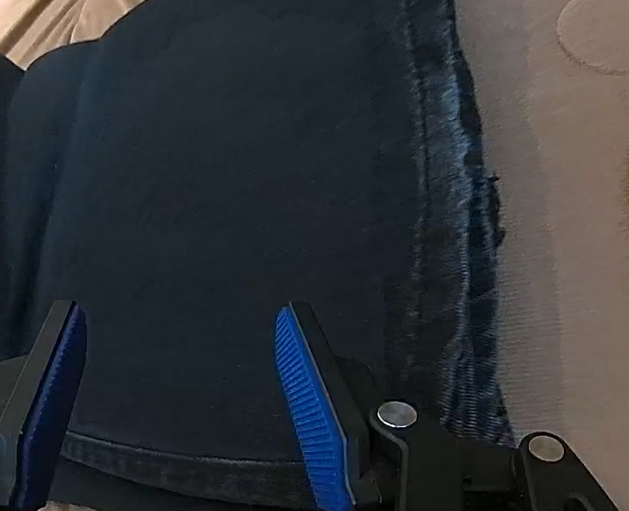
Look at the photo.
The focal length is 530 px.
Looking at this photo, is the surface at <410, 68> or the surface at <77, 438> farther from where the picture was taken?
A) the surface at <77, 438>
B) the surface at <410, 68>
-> A) the surface at <77, 438>
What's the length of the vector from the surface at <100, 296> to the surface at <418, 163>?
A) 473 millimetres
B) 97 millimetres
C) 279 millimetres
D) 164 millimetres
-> D) 164 millimetres
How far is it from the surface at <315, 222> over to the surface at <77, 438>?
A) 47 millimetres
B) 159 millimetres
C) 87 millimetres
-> B) 159 millimetres
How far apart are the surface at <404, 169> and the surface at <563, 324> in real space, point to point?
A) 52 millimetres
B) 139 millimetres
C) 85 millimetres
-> C) 85 millimetres
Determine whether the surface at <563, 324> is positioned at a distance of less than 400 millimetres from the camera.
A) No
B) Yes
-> B) Yes
